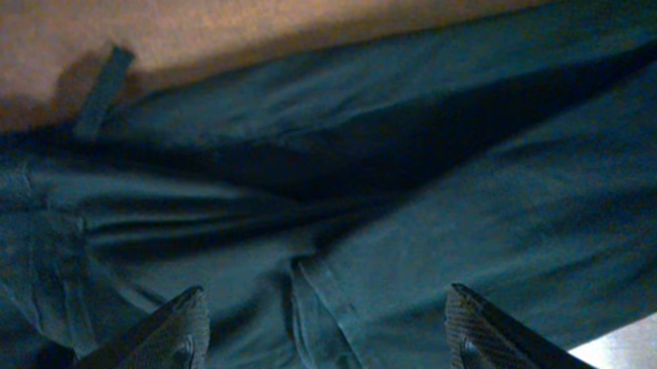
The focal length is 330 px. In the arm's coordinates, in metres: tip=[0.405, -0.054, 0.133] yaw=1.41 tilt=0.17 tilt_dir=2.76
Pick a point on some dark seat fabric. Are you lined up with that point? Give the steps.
Dark seat fabric: at (356, 174)
Where the gripper would land: (321, 179)
Gap right in the image ≈ 0.024 m
Gap up in the image ≈ 0.003 m
Image right, in the arm's axes = (cos(yaw), sin(yaw)) = (cos(1.41), sin(1.41)) = (0.160, 0.987)
Image up, in the arm's axes = (-sin(yaw), cos(yaw)) = (-0.987, 0.160)
Move = gap right × image right + gap up × image up = 0.024 × (0.160, 0.987) + 0.003 × (-0.987, 0.160) = (0.001, 0.024) m
Target = tip + move = (0.405, -0.054) + (0.001, 0.024) = (0.406, -0.030) m
Distance to move = √(0.001² + 0.024²) = 0.024 m
Lined up (within 0.02 m)? 0.024 ≥ 0.02, so no
